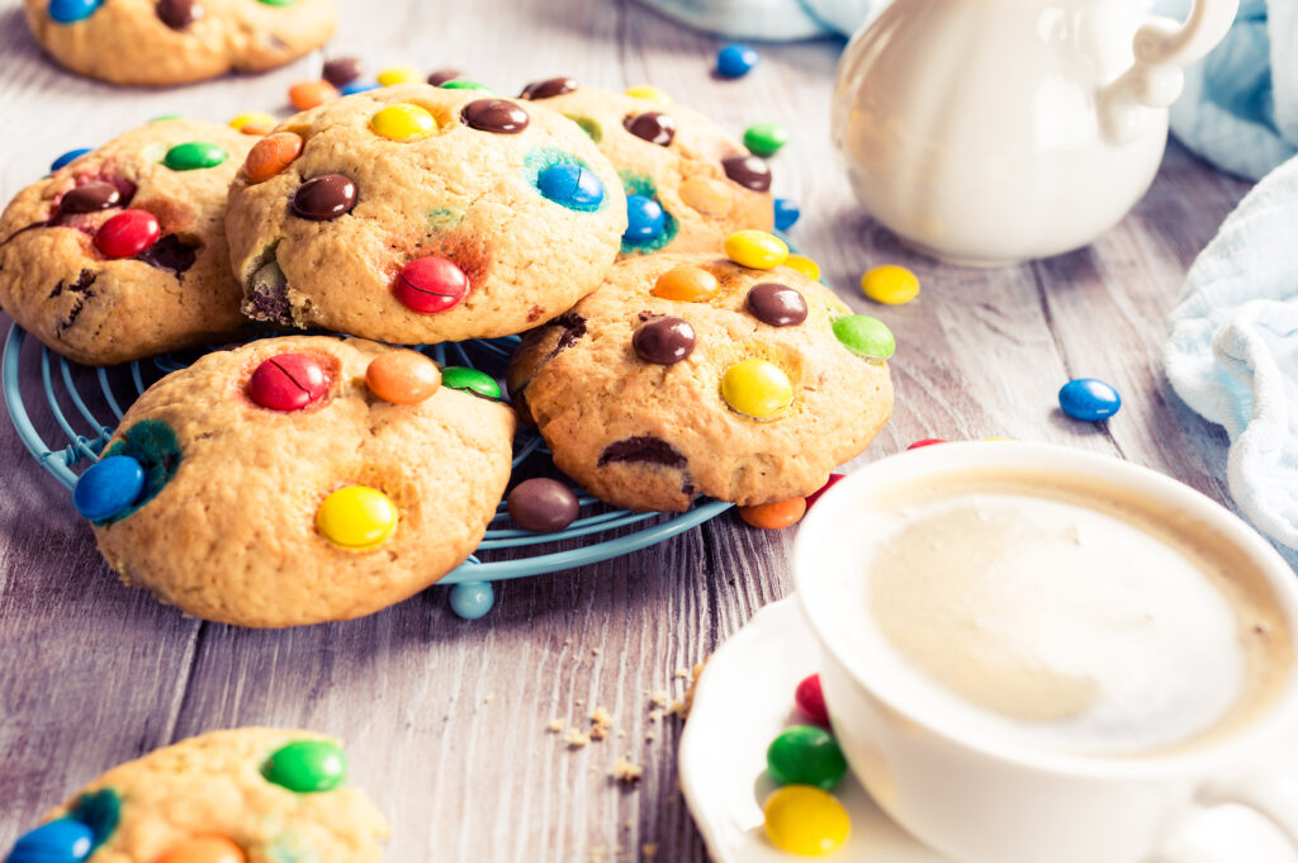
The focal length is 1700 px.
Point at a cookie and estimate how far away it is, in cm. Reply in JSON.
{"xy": [299, 480], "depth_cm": 29.9}
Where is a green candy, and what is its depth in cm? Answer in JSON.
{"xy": [307, 766], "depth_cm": 26.2}
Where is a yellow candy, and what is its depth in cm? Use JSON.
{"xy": [805, 820], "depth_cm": 25.1}
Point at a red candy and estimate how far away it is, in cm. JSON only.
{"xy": [288, 382], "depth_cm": 30.8}
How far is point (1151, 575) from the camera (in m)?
0.258
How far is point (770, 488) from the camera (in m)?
0.324
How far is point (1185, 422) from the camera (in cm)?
38.2
